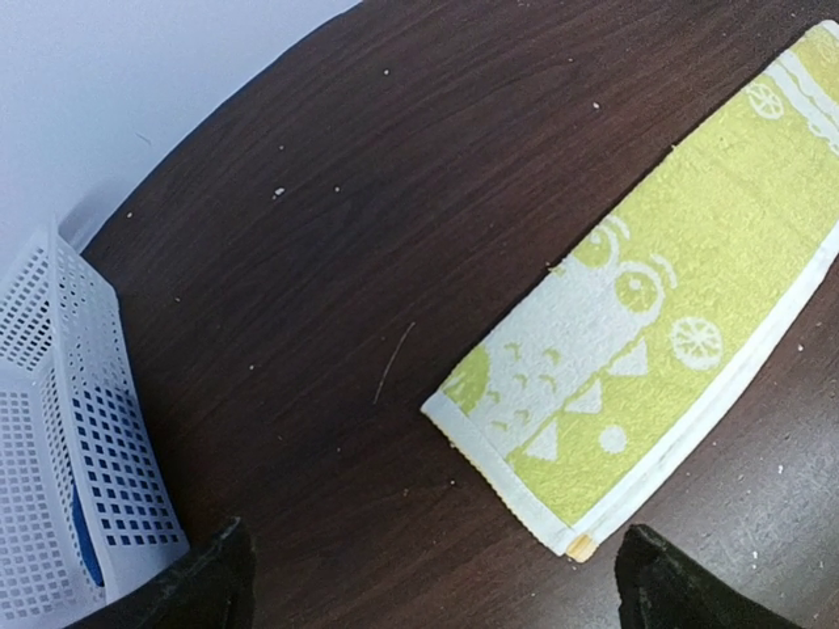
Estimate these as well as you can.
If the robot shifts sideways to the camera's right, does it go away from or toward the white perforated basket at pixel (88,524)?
away from
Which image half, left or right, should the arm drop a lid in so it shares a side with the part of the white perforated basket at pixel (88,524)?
left
